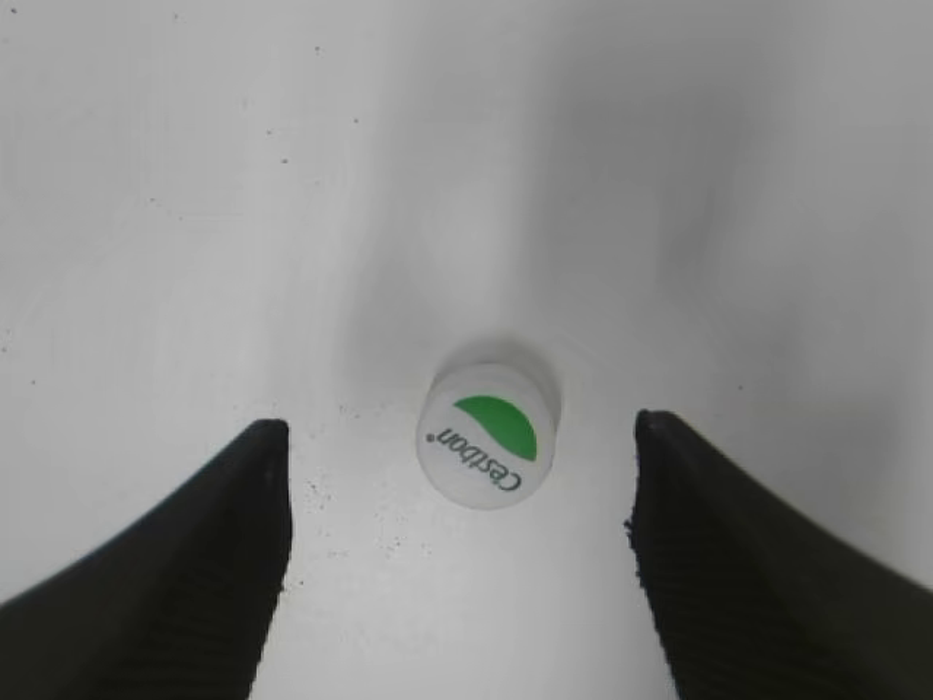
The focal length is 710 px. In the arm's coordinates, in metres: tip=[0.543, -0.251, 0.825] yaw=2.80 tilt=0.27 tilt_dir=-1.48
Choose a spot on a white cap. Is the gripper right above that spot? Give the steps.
White cap: at (487, 422)
Going straight down, the gripper lands at: (476, 417)
Gap right in the picture ≈ 0.003 m
Gap up in the picture ≈ -0.001 m
Picture right, in the arm's axes = (cos(yaw), sin(yaw)) = (cos(2.80), sin(2.80)) = (-0.942, 0.335)
Picture up, in the arm's axes = (-sin(yaw), cos(yaw)) = (-0.335, -0.942)
Move = gap right * picture right + gap up * picture up = 0.003 * (-0.942, 0.335) + (-0.001) * (-0.335, -0.942) = (-0.002, 0.002) m
Goal = tip + move = (0.543, -0.251) + (-0.002, 0.002) = (0.541, -0.249) m
Length of the move = sqrt((-0.002)^2 + 0.002^2) = 0.003 m
Lined up (within 0.02 m)? 0.003 < 0.02, so yes
